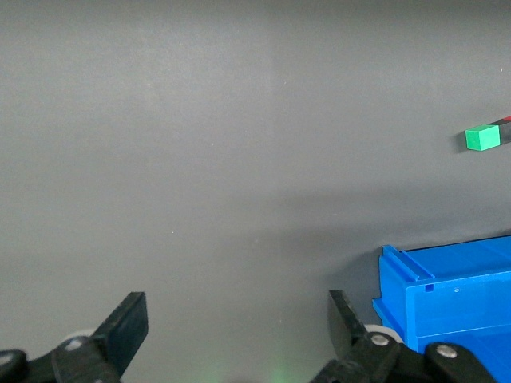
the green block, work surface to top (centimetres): 3
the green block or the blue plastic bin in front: green block
